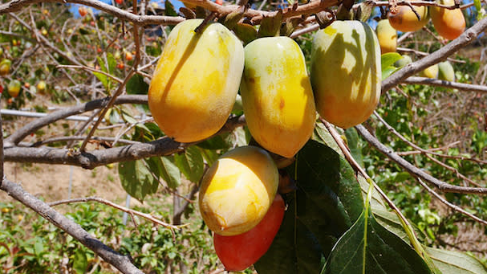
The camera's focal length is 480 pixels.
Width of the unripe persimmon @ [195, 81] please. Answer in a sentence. Measured across, the unripe persimmon @ [195, 81] comes to 0.047 m.
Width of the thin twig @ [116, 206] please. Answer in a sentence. Measured across, the thin twig @ [116, 206] comes to 0.003 m.
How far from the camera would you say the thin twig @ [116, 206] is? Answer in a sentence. Relative to the camera, the thin twig @ [116, 206] sits at a depth of 0.402 m.
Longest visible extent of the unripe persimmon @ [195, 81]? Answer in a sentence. Tip to tip, the unripe persimmon @ [195, 81] measures about 0.068 m.
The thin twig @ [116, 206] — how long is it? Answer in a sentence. The longest measurement of the thin twig @ [116, 206] is around 0.108 m.
